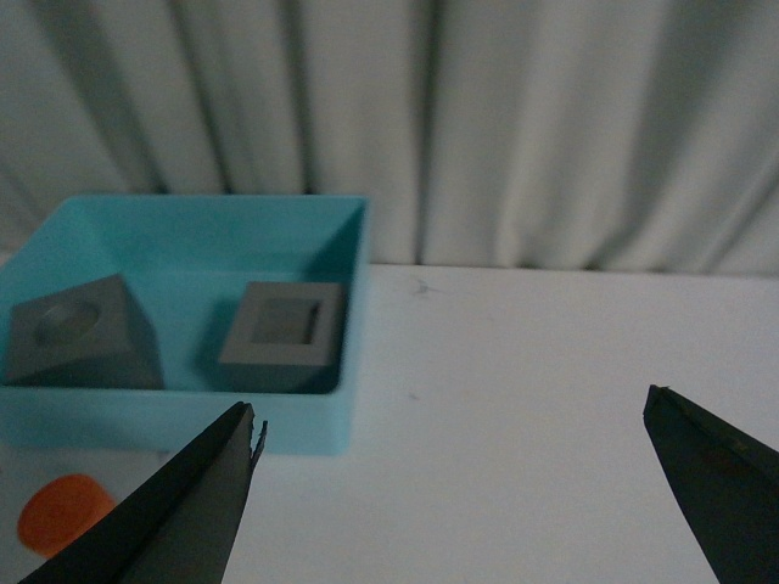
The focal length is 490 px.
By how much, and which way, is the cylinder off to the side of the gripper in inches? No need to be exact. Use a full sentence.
The off-center distance of the cylinder from the gripper centerline is 8 in to the left.
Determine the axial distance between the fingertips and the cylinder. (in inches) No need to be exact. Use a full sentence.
Along the gripper's pointing direction, the cylinder lies ahead of the fingertips by 4 in.
